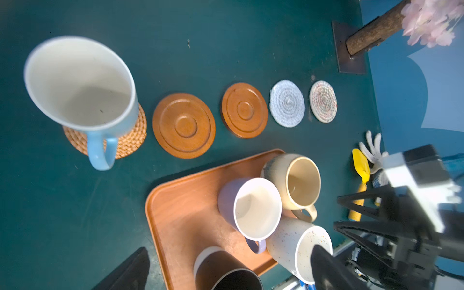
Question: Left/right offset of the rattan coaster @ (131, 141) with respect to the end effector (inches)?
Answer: 6.1 inches to the left

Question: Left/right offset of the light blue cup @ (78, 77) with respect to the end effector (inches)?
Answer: 6.5 inches to the left

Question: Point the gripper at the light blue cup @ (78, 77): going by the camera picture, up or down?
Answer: up

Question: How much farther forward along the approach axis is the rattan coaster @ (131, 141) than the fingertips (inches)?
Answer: 6.8 inches

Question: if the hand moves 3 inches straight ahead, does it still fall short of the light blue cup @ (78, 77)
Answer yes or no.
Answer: yes

